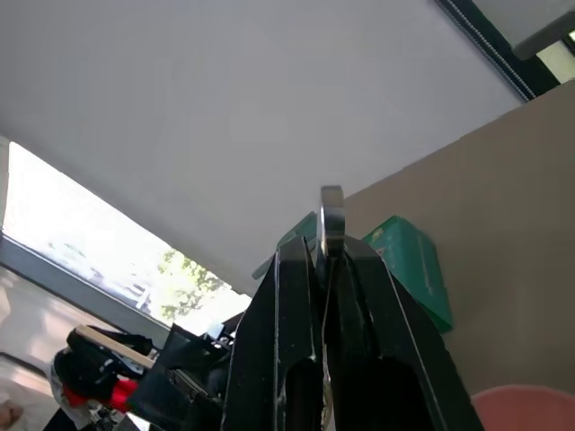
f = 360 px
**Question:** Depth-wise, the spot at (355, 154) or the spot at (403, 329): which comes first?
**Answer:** The spot at (403, 329)

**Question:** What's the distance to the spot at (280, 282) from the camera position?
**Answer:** 70 millimetres

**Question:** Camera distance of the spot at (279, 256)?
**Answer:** 79 millimetres

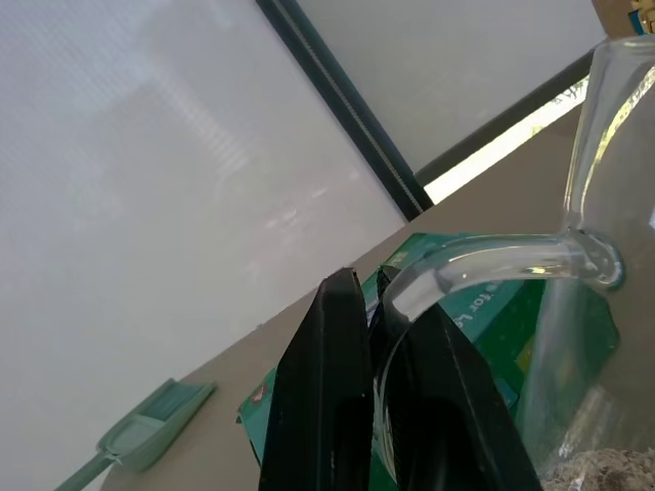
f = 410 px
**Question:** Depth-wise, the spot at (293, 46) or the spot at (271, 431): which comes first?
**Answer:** The spot at (271, 431)

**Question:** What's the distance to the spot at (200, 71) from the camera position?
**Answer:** 603 millimetres

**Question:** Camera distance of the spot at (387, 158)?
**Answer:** 681 millimetres

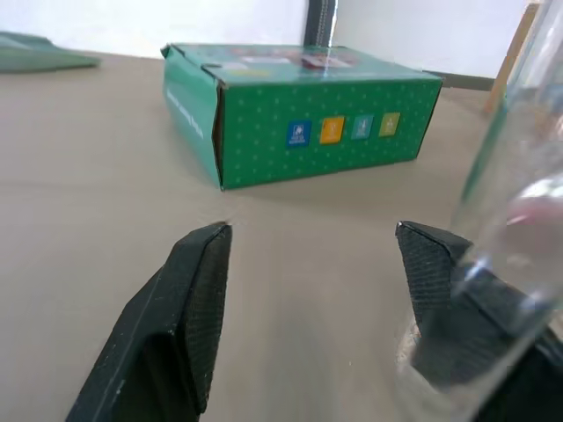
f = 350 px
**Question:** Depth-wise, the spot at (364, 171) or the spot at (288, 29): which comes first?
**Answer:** The spot at (364, 171)

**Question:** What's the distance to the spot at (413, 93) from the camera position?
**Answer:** 265 millimetres

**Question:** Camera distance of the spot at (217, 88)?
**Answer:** 197 millimetres

